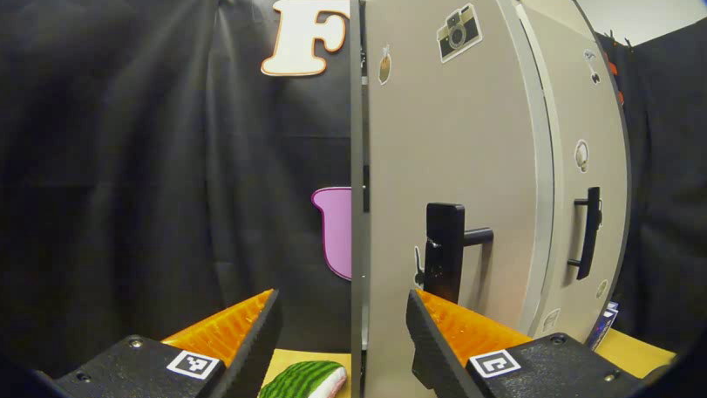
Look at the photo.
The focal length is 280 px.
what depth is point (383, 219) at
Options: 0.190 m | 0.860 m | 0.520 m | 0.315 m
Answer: 0.315 m
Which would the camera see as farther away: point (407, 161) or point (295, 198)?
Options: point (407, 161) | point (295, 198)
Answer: point (295, 198)
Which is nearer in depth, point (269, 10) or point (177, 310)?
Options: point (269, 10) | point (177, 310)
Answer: point (177, 310)
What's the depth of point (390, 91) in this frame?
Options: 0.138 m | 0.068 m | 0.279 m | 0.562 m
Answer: 0.279 m
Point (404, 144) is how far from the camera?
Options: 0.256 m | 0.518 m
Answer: 0.256 m
